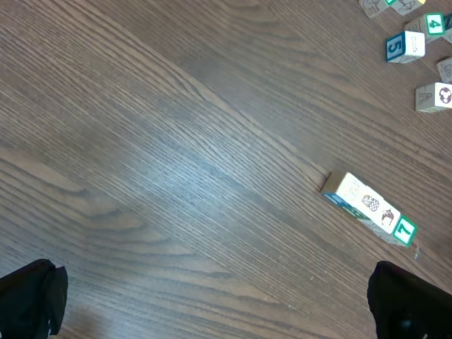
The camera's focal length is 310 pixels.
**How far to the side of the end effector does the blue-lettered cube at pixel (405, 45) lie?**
24.7 centimetres to the right.

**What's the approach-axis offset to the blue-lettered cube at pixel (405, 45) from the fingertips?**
Approx. 33.6 centimetres.

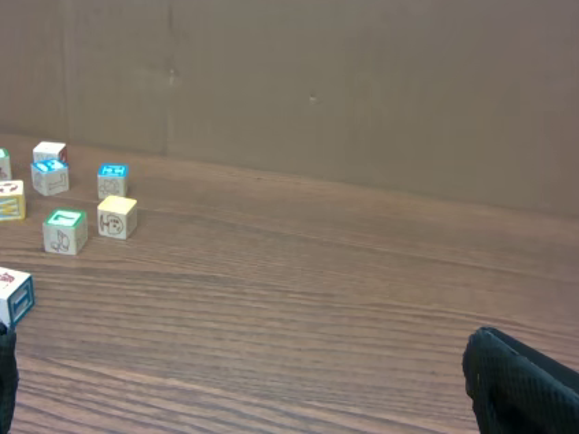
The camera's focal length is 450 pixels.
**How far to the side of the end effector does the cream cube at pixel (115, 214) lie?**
13.7 centimetres to the left.

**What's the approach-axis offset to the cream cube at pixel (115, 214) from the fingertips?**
Approx. 31.1 centimetres.

